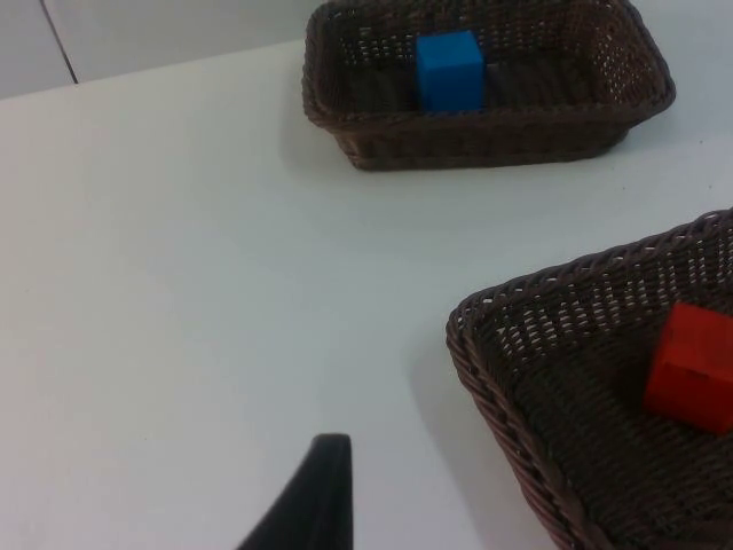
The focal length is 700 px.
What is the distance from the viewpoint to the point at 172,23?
0.703 metres

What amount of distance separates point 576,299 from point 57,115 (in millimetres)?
521

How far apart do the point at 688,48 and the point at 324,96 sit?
1.267 ft

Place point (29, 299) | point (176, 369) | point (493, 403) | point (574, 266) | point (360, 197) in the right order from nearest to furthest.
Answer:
point (493, 403) → point (574, 266) → point (176, 369) → point (29, 299) → point (360, 197)

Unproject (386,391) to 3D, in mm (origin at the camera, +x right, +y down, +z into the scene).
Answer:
(10, 68, 464)

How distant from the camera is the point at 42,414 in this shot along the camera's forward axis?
18.28 inches

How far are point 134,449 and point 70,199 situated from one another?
260 mm

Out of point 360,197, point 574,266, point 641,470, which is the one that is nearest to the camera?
point 641,470

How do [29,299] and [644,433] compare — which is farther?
[29,299]

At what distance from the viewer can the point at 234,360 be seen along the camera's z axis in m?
0.485

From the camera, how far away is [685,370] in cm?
39.5

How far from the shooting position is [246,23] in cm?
72.5

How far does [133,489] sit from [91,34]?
1.540 ft

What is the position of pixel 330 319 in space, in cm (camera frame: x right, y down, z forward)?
(-2.9, 2.2, 50.5)

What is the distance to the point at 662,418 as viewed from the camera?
43.2 cm

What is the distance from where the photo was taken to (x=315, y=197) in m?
0.591

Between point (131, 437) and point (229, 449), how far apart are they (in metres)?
0.065

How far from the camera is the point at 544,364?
0.457 meters

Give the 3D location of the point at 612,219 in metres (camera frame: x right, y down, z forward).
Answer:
(0.190, -0.054, 0.557)

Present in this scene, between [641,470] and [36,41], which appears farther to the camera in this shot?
[36,41]

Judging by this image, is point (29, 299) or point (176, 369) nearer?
point (176, 369)

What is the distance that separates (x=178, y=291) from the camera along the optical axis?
1.736 ft

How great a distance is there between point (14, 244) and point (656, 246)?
1.588ft
